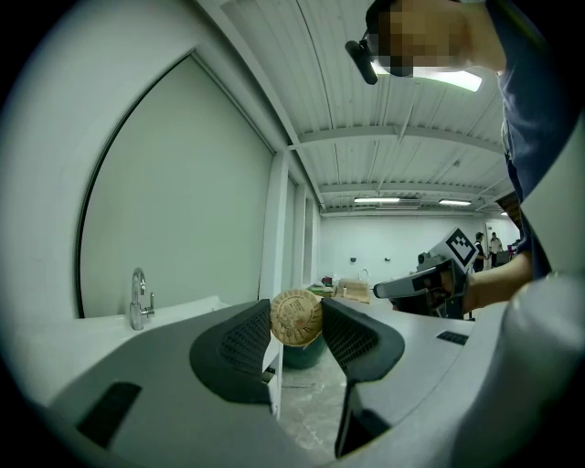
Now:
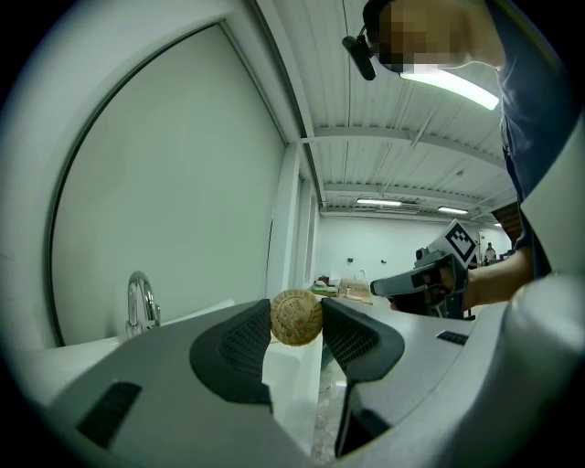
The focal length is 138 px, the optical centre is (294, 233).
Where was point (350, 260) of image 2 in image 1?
[353, 260]
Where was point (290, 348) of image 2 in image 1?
hidden
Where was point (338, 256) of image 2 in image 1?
[341, 256]
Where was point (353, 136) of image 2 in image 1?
[339, 138]
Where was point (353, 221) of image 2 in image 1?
[354, 221]
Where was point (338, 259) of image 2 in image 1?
[341, 259]
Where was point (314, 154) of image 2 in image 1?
[304, 159]
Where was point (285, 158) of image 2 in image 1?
[273, 166]
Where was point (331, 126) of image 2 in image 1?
[315, 131]
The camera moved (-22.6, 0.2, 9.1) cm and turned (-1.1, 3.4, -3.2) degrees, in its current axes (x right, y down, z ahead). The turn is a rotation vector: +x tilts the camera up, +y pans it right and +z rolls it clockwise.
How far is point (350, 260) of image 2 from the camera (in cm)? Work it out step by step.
In image 1: (353, 260)
Lens distortion: small
Without the rotation = (353, 260) rotated by (1.1, -3.4, 3.2) degrees = (342, 260)
Parallax in x = 342 − 350 = -8 px, too small to triangulate
Depth ≈ 432.8 cm
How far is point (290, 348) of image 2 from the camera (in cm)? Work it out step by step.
In image 1: hidden, so can't triangulate
Depth ≈ 42.4 cm
